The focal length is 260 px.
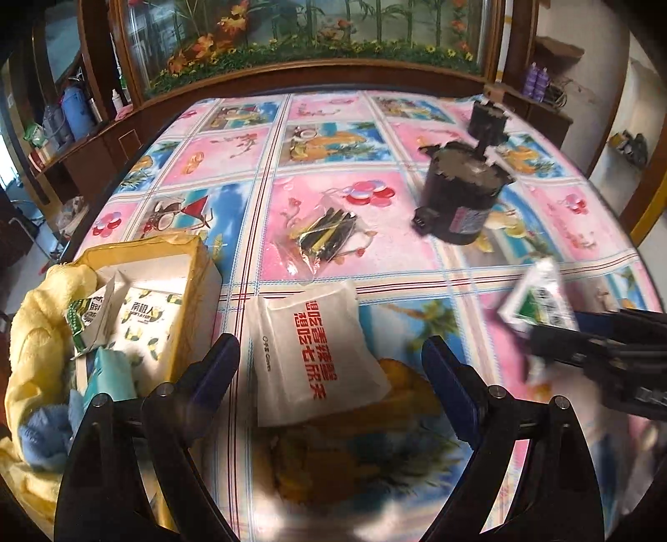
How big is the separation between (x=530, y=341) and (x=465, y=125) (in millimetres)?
389

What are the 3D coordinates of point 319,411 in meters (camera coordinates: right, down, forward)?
(-0.006, 0.072, 0.120)

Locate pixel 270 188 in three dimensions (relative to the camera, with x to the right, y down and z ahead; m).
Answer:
(-0.056, -0.080, 0.230)

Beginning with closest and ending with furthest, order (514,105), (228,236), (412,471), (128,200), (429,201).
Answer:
(412,471) → (429,201) → (228,236) → (128,200) → (514,105)

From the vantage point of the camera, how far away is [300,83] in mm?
907

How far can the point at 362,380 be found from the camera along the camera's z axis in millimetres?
129

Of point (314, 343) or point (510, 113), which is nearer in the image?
point (314, 343)

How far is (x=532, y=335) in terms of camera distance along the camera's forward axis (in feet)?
0.37

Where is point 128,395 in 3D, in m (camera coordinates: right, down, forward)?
(-0.090, 0.055, 0.078)

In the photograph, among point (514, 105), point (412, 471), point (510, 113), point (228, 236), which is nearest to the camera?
point (412, 471)

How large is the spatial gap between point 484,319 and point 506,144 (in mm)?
343

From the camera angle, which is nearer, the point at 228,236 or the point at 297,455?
the point at 297,455

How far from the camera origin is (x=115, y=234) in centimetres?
20.7

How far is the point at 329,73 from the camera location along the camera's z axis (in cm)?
87.4

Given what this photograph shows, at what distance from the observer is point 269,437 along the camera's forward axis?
0.11 meters

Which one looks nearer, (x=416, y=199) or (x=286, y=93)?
(x=416, y=199)

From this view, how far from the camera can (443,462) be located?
0.10m

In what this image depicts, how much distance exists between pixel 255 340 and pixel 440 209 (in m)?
0.15

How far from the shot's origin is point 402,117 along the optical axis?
340 mm

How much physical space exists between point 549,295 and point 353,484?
0.531 feet

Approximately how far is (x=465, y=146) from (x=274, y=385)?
21.7 cm

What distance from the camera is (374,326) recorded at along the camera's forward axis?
14.9cm

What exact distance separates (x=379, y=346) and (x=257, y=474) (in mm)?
100
